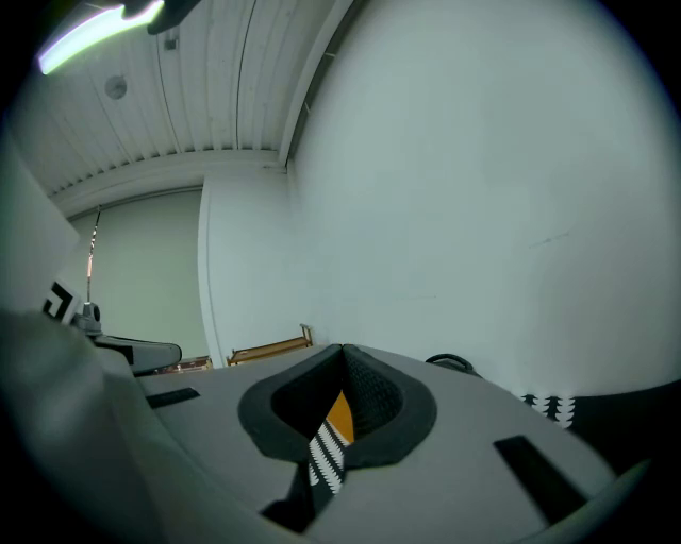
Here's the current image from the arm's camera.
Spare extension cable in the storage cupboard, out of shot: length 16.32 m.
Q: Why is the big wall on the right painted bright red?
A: It isn't red; that wall is a pale white-grey.
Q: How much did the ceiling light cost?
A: I can't tell its price from a photo.
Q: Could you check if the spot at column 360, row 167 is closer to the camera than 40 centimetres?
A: No
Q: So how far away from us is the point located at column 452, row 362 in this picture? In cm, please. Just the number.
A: 36.6
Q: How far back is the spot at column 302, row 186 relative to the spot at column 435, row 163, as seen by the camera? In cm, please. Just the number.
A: 109.9
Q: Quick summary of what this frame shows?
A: A fisheye view of a room with plain pale walls, a white panelled ceiling with a bright light, and a grey surface with black-edged gripper parts in the foreground.
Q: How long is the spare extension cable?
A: The spare extension cable is 16.32 m long, going by the note.
